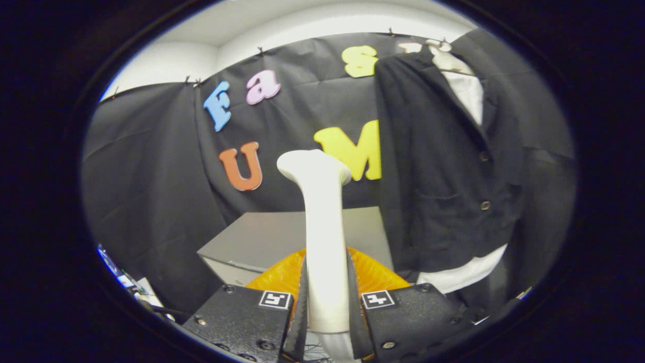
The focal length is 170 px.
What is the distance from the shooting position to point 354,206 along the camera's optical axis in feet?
2.77

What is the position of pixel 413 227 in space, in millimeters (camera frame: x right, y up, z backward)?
(207, -121, -327)

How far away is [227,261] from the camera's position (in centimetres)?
32.9

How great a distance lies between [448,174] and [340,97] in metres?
0.64

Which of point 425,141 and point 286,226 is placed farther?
point 286,226

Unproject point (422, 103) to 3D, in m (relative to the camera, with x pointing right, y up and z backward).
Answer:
(0.185, 0.170, -0.239)

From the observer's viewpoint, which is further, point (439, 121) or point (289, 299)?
point (439, 121)

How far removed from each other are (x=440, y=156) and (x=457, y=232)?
7.80 inches

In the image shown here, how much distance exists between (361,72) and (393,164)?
655mm

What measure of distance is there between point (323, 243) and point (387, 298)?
65mm

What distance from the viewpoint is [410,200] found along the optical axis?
312mm

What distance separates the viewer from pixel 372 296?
6.1cm

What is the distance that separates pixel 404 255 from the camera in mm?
334

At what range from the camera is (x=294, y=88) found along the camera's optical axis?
686 mm

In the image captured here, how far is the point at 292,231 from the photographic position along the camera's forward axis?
0.47m

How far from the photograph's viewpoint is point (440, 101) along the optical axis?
0.22 metres

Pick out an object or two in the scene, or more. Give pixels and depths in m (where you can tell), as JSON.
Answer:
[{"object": "white shirt", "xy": [469, 92]}, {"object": "button", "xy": [484, 205]}, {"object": "white garment steamer", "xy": [323, 237]}, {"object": "grey box", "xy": [284, 234], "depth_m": 0.450}, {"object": "black booth wall", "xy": [149, 190]}, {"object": "dark jacket", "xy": [440, 164], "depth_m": 0.251}]

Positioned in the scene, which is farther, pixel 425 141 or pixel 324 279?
pixel 425 141
